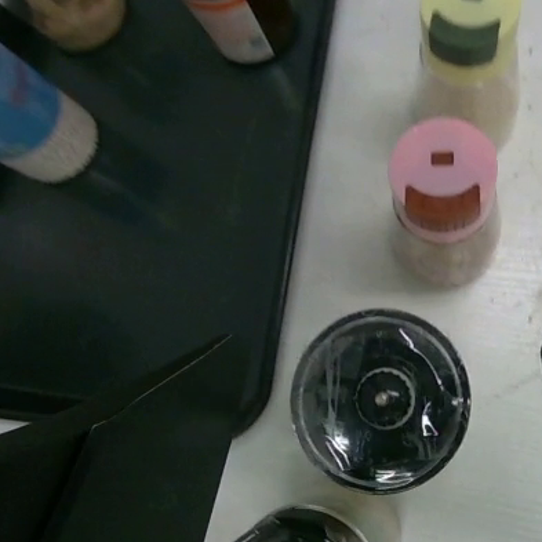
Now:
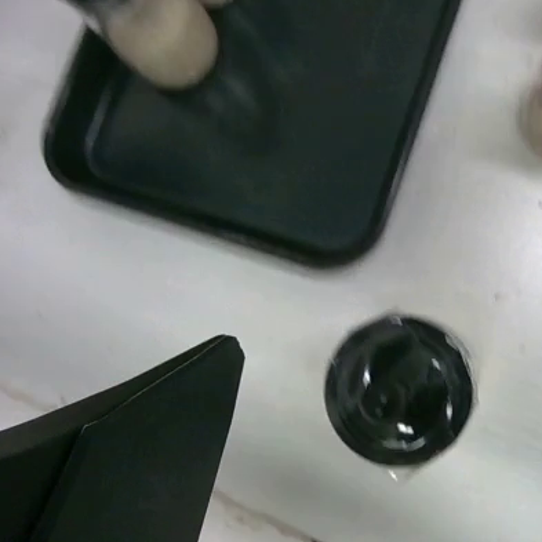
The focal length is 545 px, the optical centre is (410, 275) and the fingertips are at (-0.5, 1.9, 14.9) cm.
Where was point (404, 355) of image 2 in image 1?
out of view
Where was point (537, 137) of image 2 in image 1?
[412, 263]
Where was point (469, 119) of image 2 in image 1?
[344, 245]
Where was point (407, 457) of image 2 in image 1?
out of view
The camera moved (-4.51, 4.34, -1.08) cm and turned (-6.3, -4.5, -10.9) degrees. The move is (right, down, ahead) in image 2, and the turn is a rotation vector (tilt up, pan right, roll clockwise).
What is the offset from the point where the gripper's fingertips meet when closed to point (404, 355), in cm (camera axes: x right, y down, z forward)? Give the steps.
Same point in image 1: out of view, so can't triangulate
Depth ≈ 21.6 cm
Right of the camera = (x - centre x) × depth / focal length = (404 - 410) × 21.6 / 545 = -0.2 cm
Down from the camera = (y - centre y) × depth / focal length = (355 - 275) × 21.6 / 545 = 3.2 cm
Offset = (right, down, depth) - fingertips = (-0.2, 3.2, 21.6) - (-0.5, 1.9, 14.9) = (0.3, 1.3, 6.7) cm
Between the fingers? no
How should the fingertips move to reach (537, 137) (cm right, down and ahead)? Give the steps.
Same point in image 1: (412, 263)
Lens distortion: small
Corrected for the turn = (412, 263) rotated by (6.3, 4.5, 10.9) degrees = (463, 208)
Disparity in x = 463 - 537 = -74 px
Pixels from centre = 463 - 410 = 53 px
Depth = (focal length × move right - pixels from centre × move ahead) / disparity = (545 × (-4.51) - 53 × (-1.08)) / (-74) = (-2457.95 - (-57.24)) / (-74) = -2400.71 / (-74) = 32.4 cm
Right of the camera = (x - centre x) × depth / focal length = (537 - 410) × 32.4 / 545 = 7.6 cm
Down from the camera = (y - centre y) × depth / focal length = (137 - 275) × 32.4 / 545 = -8.2 cm
Offset = (right, down, depth) - fingertips = (7.6, -8.2, 32.4) - (-0.5, 1.9, 14.9) = (8.1, -10.1, 17.5) cm
Between the fingers? no
